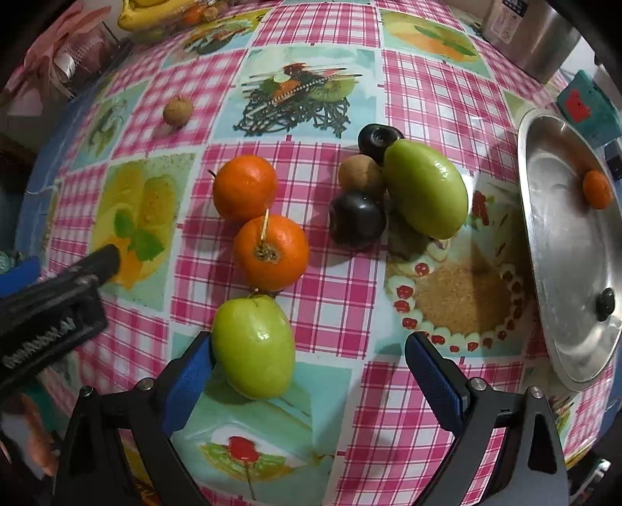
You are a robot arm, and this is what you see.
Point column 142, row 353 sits 13.2 centimeters from the camera.
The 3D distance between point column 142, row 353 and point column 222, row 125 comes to 17.5 centimeters.
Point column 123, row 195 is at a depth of 14.9 centimeters.
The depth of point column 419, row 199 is 9.5 centimeters.
